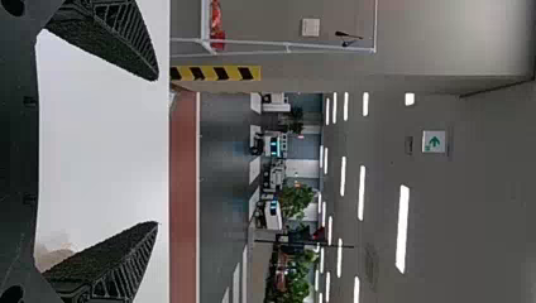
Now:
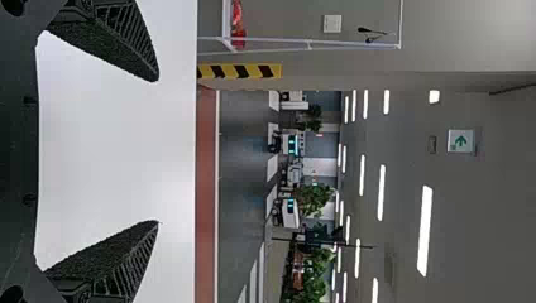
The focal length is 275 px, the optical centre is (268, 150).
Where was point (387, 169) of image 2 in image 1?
[367, 170]
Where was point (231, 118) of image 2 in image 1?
[212, 120]
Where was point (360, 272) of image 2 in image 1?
[342, 271]
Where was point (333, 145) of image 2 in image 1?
[315, 147]
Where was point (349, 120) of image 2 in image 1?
[330, 122]
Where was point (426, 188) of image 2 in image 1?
[403, 188]
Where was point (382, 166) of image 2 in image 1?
[362, 166]
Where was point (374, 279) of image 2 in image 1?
[356, 278]
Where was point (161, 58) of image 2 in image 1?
hidden
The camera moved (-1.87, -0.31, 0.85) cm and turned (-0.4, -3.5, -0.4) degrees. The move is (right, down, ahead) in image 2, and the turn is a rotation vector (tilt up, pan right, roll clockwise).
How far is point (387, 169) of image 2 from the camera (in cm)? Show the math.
Same point in image 1: (367, 170)
Lens distortion: small
With the camera's turn undone = (367, 170) rotated by (0.4, 3.5, 0.4) degrees = (386, 169)
Parallax in x = 386 − 387 = -1 px, too small to triangulate
Depth by eye ≈ 579.0 cm
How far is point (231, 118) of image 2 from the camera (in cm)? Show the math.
Same point in image 1: (212, 120)
Lens distortion: small
With the camera's turn undone = (212, 120) rotated by (0.4, 3.5, 0.4) degrees = (229, 118)
Parallax in x = 229 − 231 = -2 px, too small to triangulate
Depth by eye ≈ 375.3 cm
